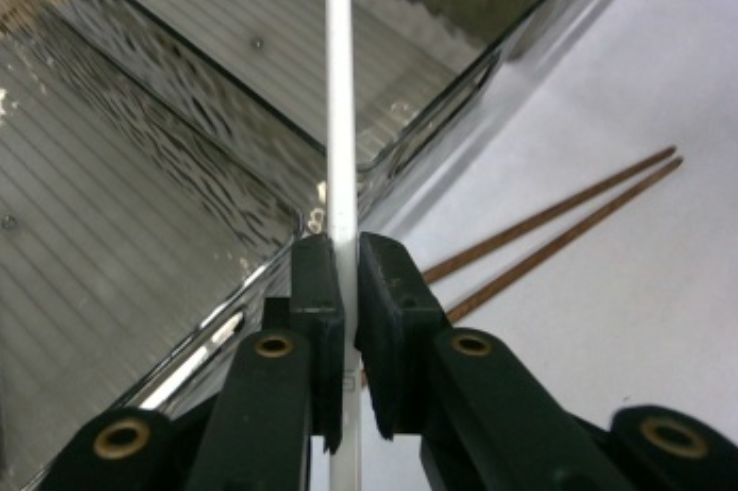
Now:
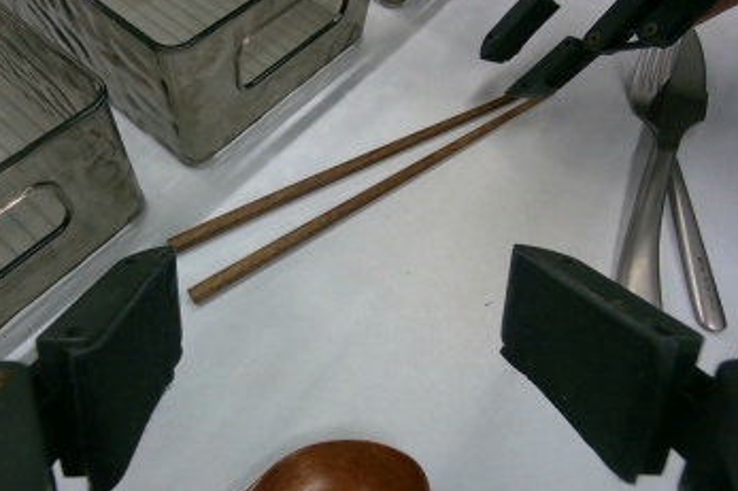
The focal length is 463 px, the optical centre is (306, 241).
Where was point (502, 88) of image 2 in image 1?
[629, 156]
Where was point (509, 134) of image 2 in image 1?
[637, 208]
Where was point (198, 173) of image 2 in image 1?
hidden
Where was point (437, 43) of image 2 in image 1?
[556, 104]
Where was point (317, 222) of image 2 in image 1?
[458, 309]
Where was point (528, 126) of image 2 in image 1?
[657, 197]
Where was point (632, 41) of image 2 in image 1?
moved
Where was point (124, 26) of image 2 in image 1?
[306, 140]
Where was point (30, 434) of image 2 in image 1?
on the gripper
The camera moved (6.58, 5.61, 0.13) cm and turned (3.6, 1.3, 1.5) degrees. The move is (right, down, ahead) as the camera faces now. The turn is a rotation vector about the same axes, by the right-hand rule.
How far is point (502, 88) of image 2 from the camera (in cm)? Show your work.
Same point in image 1: (629, 156)
Lens distortion: small
Without the rotation = (629, 156) rotated by (-3.6, -1.3, -1.5) degrees = (609, 179)
Parallax in x = 609 - 502 = 107 px
Pixels from centre = 609 - 306 = 303 px
Depth = (focal length × move right - pixels from centre × move ahead) / parallax = (463 × 6.58 - 303 × 0.13) / 107 = (3046.54 - 39.39) / 107 = 3007.15 / 107 = 28.1 cm
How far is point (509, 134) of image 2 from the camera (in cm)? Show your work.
Same point in image 1: (637, 208)
Lens distortion: small
Without the rotation = (637, 208) rotated by (-3.6, -1.3, -1.5) degrees = (620, 229)
Parallax in x = 620 - 509 = 111 px
Pixels from centre = 620 - 306 = 314 px
Depth = (focal length × move right - pixels from centre × move ahead) / parallax = (463 × 6.58 - 314 × 0.13) / 111 = (3046.54 - 40.82) / 111 = 3005.72 / 111 = 27.1 cm
